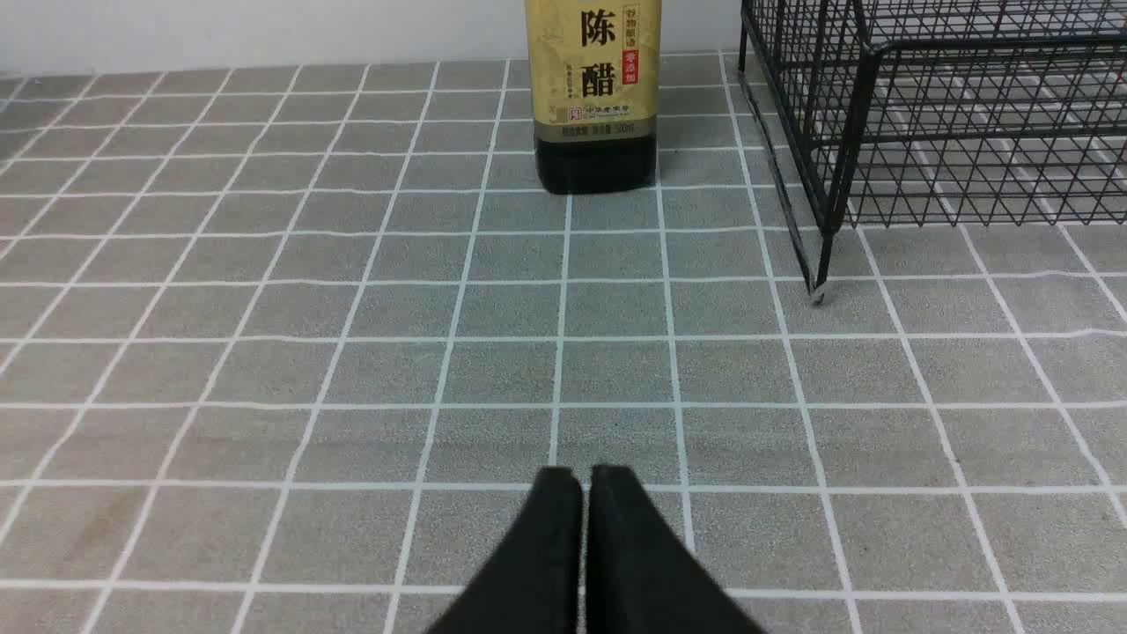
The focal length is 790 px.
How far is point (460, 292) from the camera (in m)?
0.367
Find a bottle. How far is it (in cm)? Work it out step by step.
Location: (592, 36)
Endpoints: (532, 96), (657, 96)
Size in the image = 657 - 532 = 125 px
Actual size ≈ 6.1 cm
Depth = focal length * actual size / size in the image = 790 * 6.1 / 125 = 38.6 cm
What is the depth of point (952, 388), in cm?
31.3
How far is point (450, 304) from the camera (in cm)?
36.2
